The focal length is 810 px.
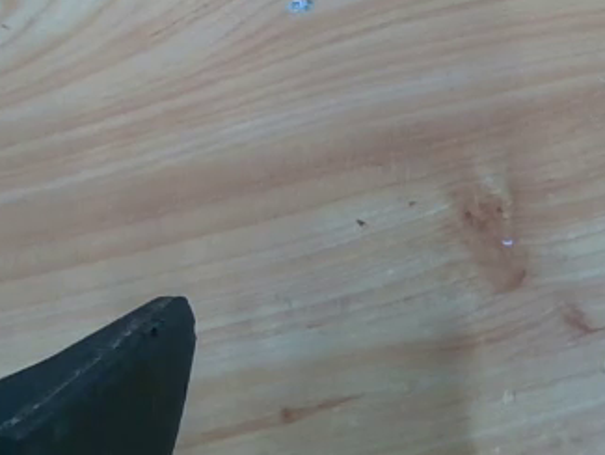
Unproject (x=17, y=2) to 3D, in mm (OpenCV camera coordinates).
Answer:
(-76, -61, 227)

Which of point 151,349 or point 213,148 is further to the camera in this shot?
point 213,148

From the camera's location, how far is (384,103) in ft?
0.701

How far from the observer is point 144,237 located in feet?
0.694

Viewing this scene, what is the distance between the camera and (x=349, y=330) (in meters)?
0.203

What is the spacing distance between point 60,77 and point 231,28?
1.85 inches

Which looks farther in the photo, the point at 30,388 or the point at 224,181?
the point at 224,181

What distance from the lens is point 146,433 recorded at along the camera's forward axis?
12.9cm

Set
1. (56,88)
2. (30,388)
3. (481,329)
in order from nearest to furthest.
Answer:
(30,388) → (481,329) → (56,88)

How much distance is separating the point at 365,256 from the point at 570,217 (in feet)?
0.179

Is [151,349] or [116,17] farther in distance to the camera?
[116,17]

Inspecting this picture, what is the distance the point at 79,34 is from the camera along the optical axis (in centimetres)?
22.4

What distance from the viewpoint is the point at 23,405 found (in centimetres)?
9.7

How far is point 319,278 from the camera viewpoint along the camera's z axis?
0.675 feet

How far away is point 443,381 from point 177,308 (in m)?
0.081

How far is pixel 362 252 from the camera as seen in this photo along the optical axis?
0.206 metres

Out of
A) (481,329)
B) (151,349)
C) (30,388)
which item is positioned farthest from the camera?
(481,329)

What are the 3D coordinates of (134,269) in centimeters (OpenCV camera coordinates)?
(-4.2, 1.1, 21.0)

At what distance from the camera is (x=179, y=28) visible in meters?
0.222

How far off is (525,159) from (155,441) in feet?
0.401

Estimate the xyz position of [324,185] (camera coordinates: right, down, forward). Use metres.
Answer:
(0.006, -0.011, 0.210)

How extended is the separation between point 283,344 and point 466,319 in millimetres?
46

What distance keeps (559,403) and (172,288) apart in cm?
10.2
